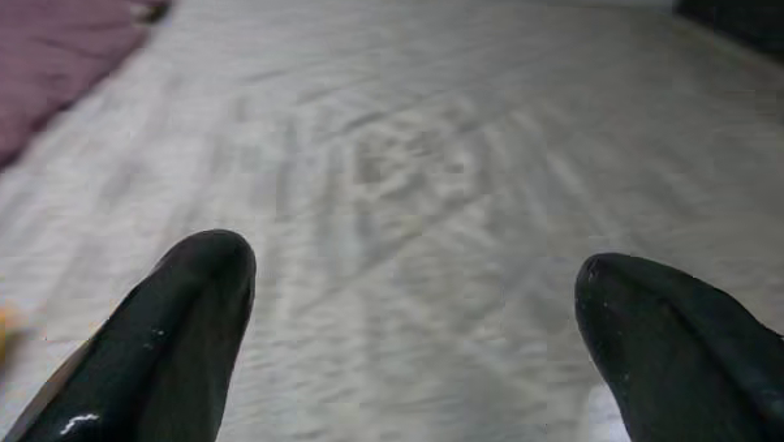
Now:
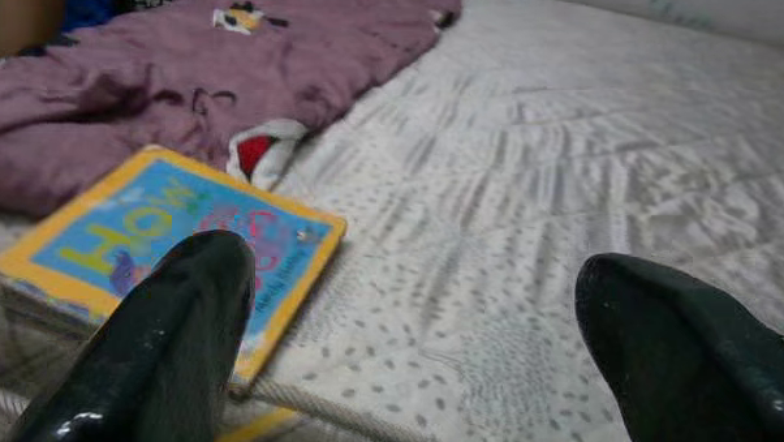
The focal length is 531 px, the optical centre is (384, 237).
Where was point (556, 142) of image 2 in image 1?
[280, 136]
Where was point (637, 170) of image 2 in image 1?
[364, 146]
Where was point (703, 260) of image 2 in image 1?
[430, 228]
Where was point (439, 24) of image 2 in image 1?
[144, 18]
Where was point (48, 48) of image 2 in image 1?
out of view
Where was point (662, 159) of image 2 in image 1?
[389, 129]
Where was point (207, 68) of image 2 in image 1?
out of view
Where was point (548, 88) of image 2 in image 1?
[273, 73]
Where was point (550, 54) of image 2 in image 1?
[274, 34]
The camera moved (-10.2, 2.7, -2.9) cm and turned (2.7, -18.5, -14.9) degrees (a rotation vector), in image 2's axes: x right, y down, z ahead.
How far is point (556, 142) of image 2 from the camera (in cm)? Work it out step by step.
In image 1: (280, 136)
Lens distortion: small
Without the rotation = (280, 136) rotated by (-2.7, 18.5, 14.9) degrees = (477, 161)
Parallax in x = 477 − 556 = -79 px
Pixels from centre = 477 − 384 = 93 px
Depth = (focal length × move right − pixels from centre × move ahead) / parallax = (531 × (-10.2) − 93 × (-2.9)) / (-79) = (-5416.2 − (-269.7)) / (-79) = -5146.5 / (-79) = 65.1 cm
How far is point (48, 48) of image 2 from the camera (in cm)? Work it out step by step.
In image 1: out of view, so can't triangulate
Depth by eye ≈ 62.0 cm
